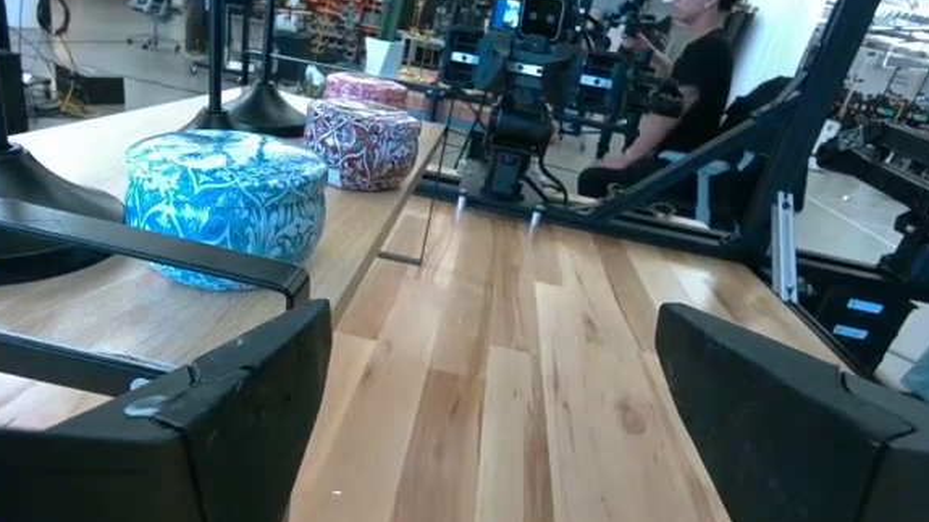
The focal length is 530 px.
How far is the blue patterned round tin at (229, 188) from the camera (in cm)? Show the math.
Real size ≈ 6.4 cm
Edges: (128, 166), (325, 209)
Apparent size = √((325 − 128)² + (209 − 166)²) = 202 px
Depth = focal length × real size / apparent size = 530 × 6.4 / 202 = 16.8 cm
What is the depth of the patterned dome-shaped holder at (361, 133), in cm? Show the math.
Real size ≈ 6.0 cm
Edges: (304, 136), (415, 155)
Apparent size = √((415 − 304)² + (155 − 136)²) = 113 px
Depth = focal length × real size / apparent size = 530 × 6.0 / 113 = 28.1 cm
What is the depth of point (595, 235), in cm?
75.8
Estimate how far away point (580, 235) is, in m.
0.746
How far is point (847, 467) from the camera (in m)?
0.062
